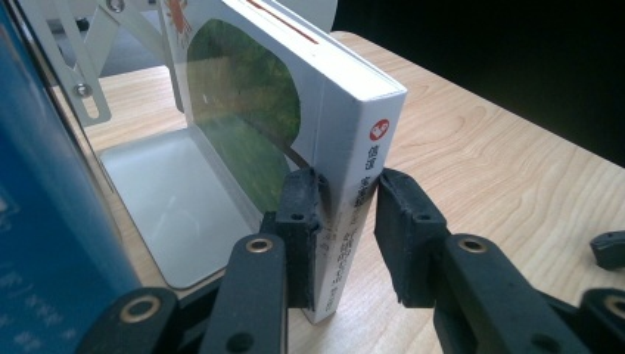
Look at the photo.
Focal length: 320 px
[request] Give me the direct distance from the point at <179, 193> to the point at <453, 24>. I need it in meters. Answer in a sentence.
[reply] A straight line from the point at <179, 193> to the point at <453, 24> would be 1.119 metres long.
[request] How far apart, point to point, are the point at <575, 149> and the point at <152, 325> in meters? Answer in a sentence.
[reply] Between the point at <575, 149> and the point at <152, 325>, the distance is 0.388 metres.
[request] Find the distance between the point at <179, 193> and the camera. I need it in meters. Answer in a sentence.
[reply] In this image, the depth of the point at <179, 193> is roughly 0.213 metres.
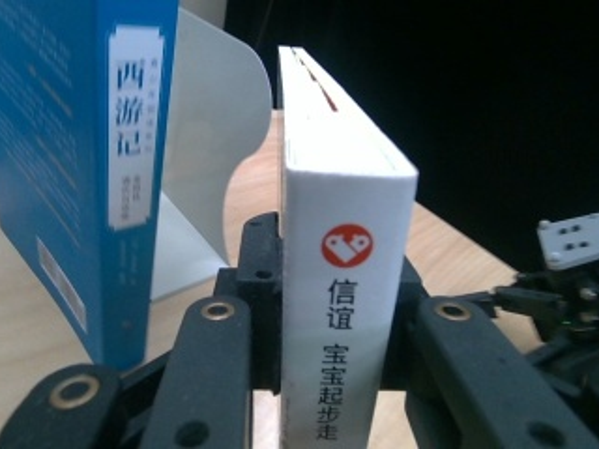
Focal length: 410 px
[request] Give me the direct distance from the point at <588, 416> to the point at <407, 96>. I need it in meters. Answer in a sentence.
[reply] A straight line from the point at <588, 416> to the point at <407, 96> would be 1.347 metres long.
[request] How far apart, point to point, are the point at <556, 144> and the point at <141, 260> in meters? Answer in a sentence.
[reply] Between the point at <556, 144> and the point at <141, 260>, the distance is 1.112 metres.
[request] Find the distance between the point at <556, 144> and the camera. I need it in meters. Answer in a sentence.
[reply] In this image, the depth of the point at <556, 144> is roughly 1.032 metres.
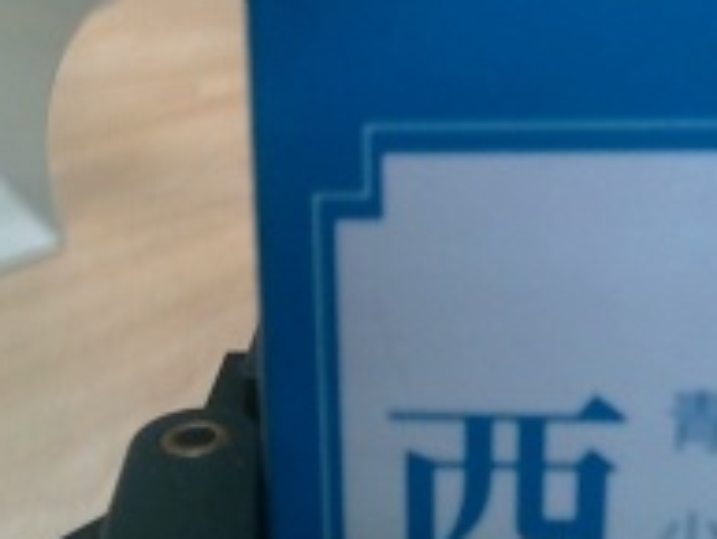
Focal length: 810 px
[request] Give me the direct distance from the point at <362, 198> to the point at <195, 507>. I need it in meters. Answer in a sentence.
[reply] A straight line from the point at <362, 198> to the point at <195, 507> would be 0.037 metres long.
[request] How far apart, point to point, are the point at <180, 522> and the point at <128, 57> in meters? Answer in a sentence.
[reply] Between the point at <180, 522> and the point at <128, 57>, the distance is 0.419 metres.
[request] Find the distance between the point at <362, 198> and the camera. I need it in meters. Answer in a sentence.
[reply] In this image, the depth of the point at <362, 198> is roughly 0.053 metres.
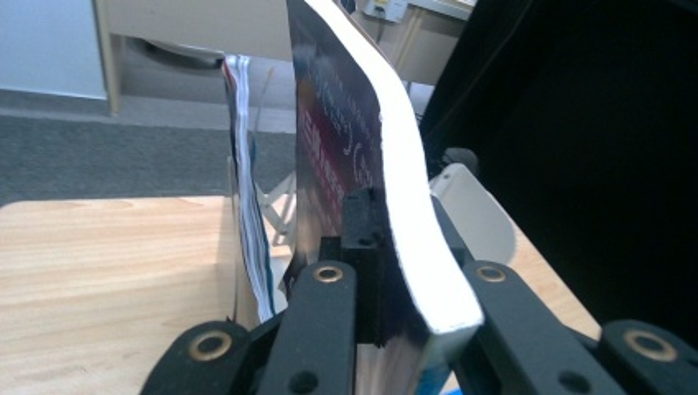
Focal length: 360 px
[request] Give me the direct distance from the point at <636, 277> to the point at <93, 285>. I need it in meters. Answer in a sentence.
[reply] A straight line from the point at <636, 277> to the point at <93, 285> would be 1.428 metres long.
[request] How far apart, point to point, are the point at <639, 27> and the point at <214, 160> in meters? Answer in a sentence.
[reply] Between the point at <639, 27> and the point at <214, 160>, the distance is 1.579 metres.
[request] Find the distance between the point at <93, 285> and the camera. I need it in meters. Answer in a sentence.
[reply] In this image, the depth of the point at <93, 285> is roughly 0.375 metres.
